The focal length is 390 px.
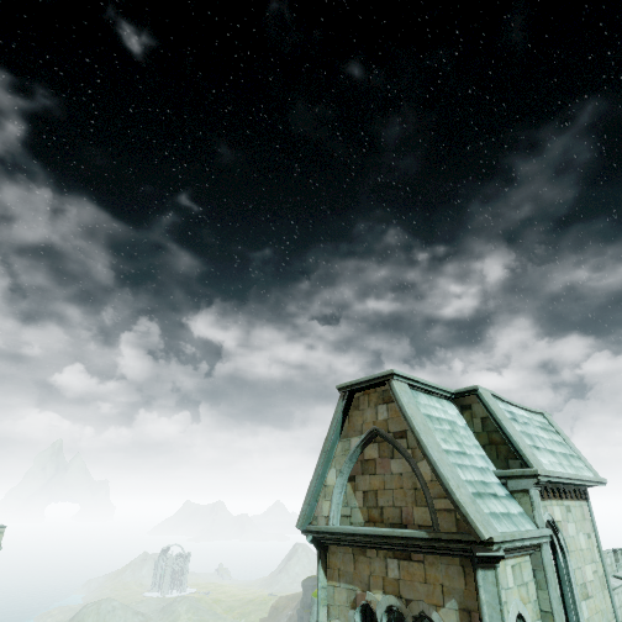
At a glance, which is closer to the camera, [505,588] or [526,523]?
[505,588]

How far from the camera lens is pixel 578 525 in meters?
13.2

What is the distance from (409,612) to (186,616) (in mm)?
90535

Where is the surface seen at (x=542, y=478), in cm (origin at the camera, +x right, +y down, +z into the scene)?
(678, 513, 1089)

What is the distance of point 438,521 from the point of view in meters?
9.55

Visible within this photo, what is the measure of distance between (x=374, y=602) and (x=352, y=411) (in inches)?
214

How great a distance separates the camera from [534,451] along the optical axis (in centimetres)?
1209

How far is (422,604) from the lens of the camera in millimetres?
9429

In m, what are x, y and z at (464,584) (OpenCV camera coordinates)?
(3.73, 6.81, 8.89)

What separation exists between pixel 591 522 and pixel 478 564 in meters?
9.17

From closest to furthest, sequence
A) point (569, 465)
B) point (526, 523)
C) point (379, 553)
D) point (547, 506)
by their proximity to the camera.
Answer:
point (526, 523) < point (379, 553) < point (547, 506) < point (569, 465)

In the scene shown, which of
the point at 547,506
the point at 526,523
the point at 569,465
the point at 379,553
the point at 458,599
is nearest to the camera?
the point at 458,599

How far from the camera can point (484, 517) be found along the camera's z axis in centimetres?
885

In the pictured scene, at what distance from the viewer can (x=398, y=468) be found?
37.1ft

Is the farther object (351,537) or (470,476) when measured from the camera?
(351,537)

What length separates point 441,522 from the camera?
9.50m

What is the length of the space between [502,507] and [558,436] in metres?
7.39

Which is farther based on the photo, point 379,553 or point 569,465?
point 569,465

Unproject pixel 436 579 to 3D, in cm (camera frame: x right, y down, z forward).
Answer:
(321, 706, 941)

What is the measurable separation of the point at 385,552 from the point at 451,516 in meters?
2.64

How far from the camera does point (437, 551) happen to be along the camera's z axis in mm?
9493

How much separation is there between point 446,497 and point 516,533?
1.80 meters

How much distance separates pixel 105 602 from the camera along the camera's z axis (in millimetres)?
76934
